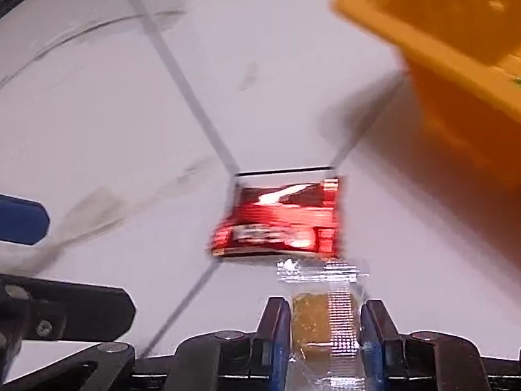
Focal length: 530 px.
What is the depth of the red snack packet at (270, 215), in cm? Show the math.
True span ~ 4.5 cm
Edges: (227, 215), (338, 215)
Span in the image = 338 - 227 = 111 px
Depth = focal length * true span / span in the image = 530 * 4.5 / 111 = 21.5 cm
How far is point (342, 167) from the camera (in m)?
0.24
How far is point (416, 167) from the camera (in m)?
0.23
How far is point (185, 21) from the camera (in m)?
0.35
